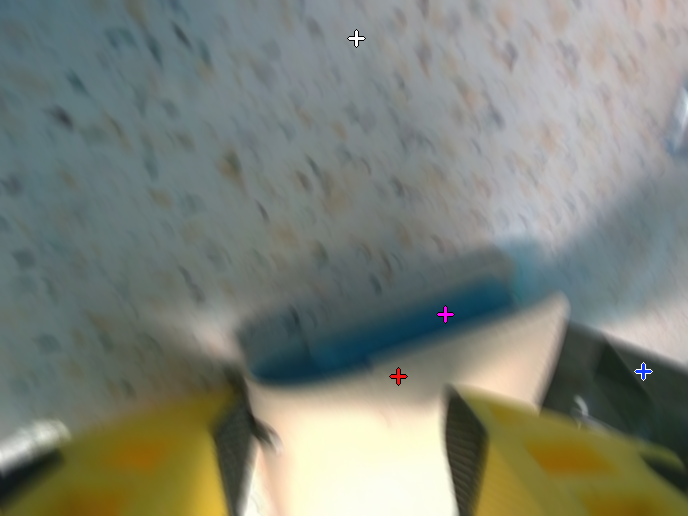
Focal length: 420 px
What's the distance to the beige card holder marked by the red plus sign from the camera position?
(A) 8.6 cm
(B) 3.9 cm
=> A
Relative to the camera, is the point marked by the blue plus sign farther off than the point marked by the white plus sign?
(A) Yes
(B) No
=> A
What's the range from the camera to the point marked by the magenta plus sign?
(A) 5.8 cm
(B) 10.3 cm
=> B
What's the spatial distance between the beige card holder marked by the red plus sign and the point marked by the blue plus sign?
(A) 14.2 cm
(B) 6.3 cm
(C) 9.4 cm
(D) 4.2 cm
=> B
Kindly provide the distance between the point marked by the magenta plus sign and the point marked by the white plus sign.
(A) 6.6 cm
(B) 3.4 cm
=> A
